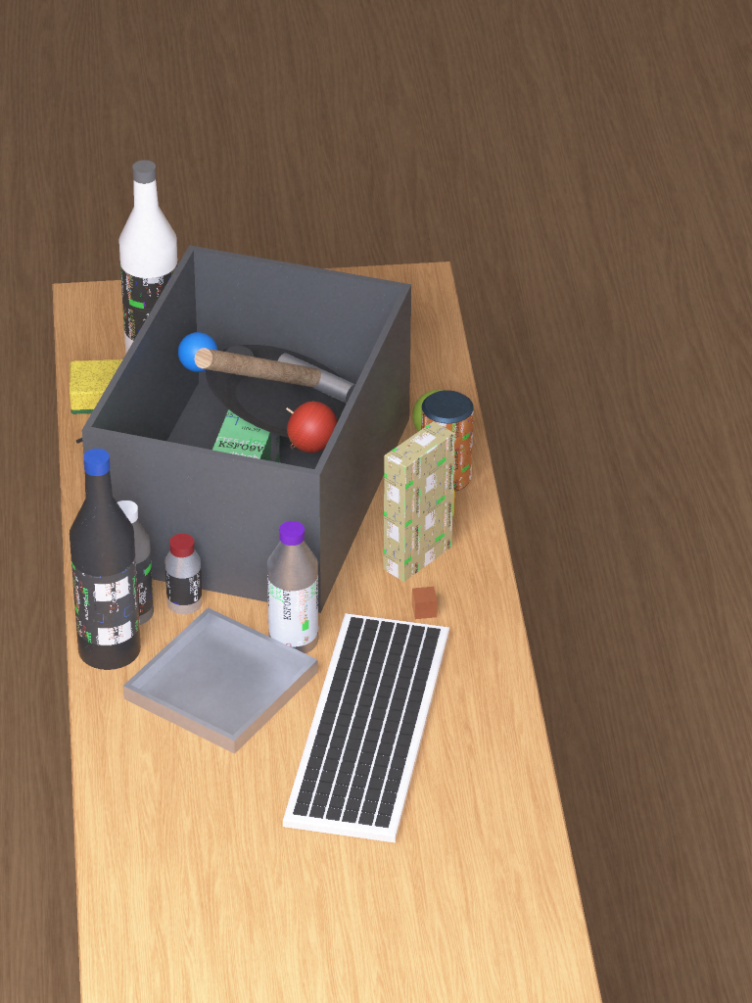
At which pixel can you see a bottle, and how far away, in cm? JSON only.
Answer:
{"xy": [293, 590], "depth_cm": 374.2}

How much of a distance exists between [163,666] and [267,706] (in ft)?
0.515

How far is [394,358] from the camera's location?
13.135ft

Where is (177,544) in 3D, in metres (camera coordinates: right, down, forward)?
(-0.241, 0.052, 3.815)

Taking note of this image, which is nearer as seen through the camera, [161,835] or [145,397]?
[161,835]

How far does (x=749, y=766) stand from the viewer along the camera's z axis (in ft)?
15.263

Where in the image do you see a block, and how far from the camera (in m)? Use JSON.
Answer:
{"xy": [424, 602], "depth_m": 3.846}

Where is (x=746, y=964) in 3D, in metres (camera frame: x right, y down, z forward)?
(0.514, 0.641, 4.356)

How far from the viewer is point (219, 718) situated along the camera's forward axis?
3.722 meters

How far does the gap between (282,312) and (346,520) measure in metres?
0.341

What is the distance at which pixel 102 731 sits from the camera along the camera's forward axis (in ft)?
12.168

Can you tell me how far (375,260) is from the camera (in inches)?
221.55

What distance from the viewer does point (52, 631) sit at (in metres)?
4.871

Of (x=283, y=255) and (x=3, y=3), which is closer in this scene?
(x=283, y=255)

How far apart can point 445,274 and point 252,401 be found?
51.3cm

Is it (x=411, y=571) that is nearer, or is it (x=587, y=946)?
(x=587, y=946)

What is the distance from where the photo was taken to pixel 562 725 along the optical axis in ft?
15.476

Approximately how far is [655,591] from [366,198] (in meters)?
1.174

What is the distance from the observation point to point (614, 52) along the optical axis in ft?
20.221
